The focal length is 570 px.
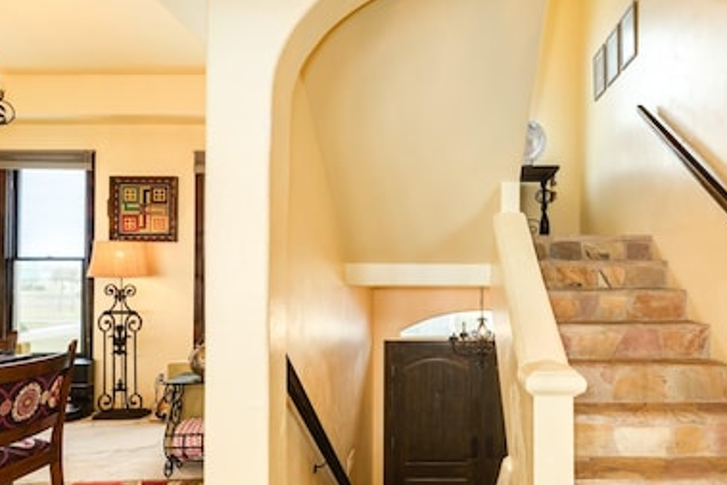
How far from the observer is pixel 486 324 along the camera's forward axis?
15.8 ft

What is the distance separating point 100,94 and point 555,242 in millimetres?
4211

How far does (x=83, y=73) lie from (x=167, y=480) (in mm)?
3693

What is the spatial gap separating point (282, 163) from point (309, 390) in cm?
120

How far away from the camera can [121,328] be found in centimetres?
572

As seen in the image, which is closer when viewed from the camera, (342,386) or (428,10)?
(428,10)

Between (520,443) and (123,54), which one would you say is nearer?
(520,443)

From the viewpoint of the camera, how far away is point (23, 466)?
257 centimetres

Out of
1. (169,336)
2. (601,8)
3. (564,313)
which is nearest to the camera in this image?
(564,313)

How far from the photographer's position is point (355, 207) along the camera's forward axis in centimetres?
334

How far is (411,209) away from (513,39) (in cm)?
117

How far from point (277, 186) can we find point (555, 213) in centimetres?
381

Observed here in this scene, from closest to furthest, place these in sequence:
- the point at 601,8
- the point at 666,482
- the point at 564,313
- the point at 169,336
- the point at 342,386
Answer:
1. the point at 666,482
2. the point at 564,313
3. the point at 342,386
4. the point at 601,8
5. the point at 169,336

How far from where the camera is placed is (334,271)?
328cm

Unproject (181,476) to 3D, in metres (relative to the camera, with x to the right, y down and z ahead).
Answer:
(-1.09, 1.44, 3.66)

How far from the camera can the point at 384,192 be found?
325 cm

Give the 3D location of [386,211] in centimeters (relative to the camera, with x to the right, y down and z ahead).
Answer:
(15, -17, 337)

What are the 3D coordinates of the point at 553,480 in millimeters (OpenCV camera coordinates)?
(602, 752, 1712)

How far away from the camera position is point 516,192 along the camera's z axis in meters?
3.13

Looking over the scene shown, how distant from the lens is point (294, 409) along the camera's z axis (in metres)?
2.38

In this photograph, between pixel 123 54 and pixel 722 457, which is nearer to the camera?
pixel 722 457

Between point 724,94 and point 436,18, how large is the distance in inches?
56.5

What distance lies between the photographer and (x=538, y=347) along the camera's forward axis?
6.34 ft
